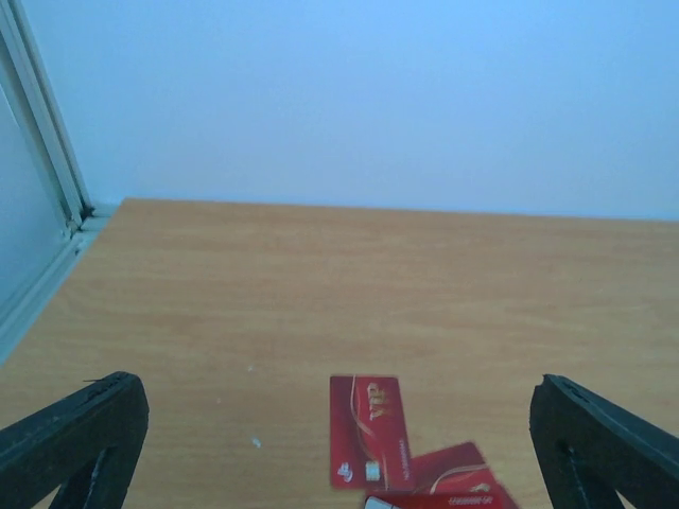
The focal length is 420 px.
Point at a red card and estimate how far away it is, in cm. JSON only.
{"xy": [368, 439], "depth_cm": 28.5}
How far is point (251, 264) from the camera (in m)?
0.43
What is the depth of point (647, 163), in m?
0.50
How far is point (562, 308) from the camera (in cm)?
40.2
